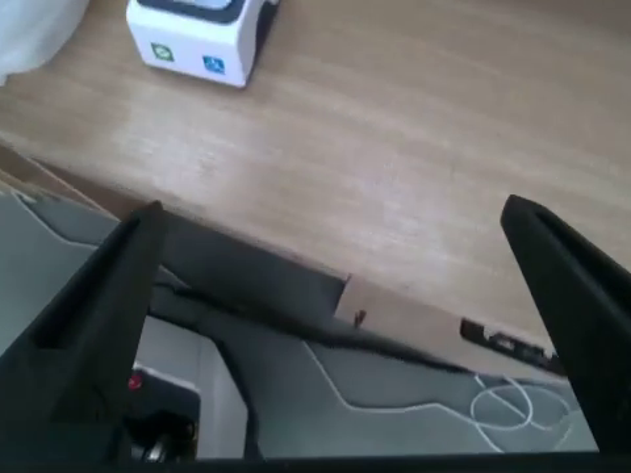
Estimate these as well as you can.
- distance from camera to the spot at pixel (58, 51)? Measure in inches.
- 14.6 inches
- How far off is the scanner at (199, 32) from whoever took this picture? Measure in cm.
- 31.2 centimetres
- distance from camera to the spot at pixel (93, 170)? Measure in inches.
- 13.8 inches
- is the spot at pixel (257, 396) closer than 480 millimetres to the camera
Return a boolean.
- False
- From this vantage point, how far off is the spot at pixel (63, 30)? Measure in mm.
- 363 millimetres
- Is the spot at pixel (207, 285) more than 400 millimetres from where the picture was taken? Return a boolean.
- True
